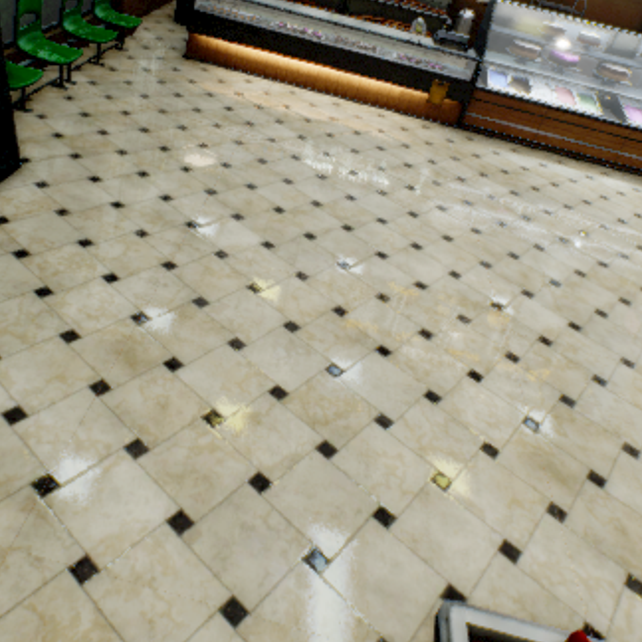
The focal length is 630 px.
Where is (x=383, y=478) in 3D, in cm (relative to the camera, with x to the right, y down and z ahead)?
(31, 78, 353)

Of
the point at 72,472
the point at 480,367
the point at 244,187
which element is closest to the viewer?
the point at 72,472

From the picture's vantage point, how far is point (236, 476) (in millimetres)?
3283

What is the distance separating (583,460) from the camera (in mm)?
4045

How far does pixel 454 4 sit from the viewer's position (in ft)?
40.6

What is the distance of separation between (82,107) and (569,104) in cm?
644

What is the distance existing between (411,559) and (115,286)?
2374 mm

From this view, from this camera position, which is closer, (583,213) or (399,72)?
(583,213)

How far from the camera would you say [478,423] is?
405cm

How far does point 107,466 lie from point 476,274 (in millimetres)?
3497

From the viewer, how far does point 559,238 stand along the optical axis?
257 inches

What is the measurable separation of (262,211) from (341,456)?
257 centimetres

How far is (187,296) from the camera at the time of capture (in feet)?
13.9

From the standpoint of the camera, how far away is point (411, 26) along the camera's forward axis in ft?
40.2

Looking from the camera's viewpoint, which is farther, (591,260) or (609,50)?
(609,50)

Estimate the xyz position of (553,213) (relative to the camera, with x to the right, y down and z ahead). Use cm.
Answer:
(255, -123, 704)

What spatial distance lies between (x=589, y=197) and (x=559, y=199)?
0.56 m

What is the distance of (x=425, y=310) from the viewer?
4.86 m

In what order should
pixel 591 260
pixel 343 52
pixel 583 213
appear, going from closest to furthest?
pixel 591 260 → pixel 583 213 → pixel 343 52

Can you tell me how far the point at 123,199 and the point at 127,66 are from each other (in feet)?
11.4

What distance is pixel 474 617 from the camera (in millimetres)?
2139

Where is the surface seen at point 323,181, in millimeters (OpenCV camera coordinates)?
(25, -1421, 6223)

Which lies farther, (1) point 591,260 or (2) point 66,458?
(1) point 591,260
